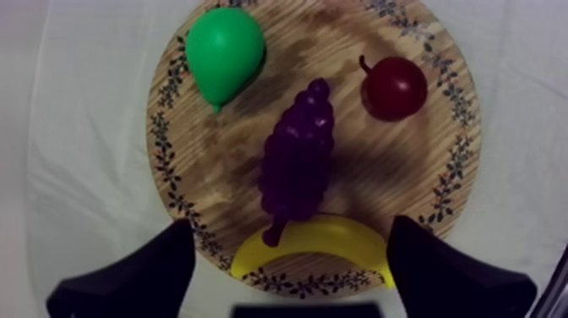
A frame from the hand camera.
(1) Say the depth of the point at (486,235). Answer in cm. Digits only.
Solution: 27.9
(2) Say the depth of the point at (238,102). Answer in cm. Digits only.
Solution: 30.9
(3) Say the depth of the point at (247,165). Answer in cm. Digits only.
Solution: 31.8
